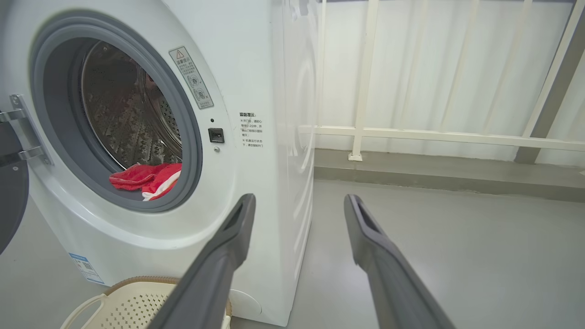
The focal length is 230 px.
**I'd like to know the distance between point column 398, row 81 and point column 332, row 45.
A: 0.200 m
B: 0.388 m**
B

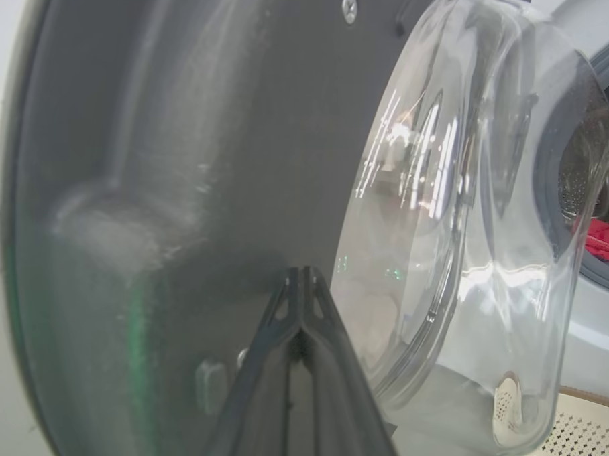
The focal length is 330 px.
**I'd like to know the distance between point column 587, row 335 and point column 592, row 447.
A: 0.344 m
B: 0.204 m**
B

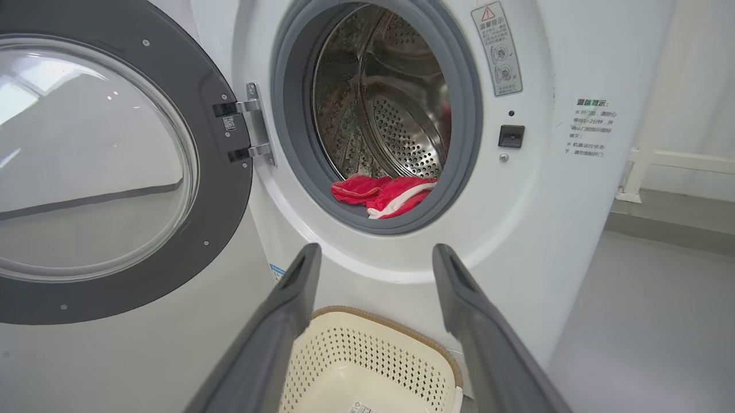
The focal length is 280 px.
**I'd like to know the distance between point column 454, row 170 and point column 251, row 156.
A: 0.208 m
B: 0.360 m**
B

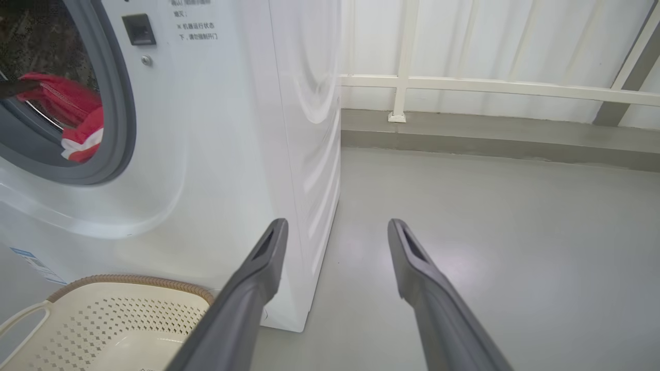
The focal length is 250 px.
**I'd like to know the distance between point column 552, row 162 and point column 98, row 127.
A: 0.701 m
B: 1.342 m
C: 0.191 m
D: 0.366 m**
B

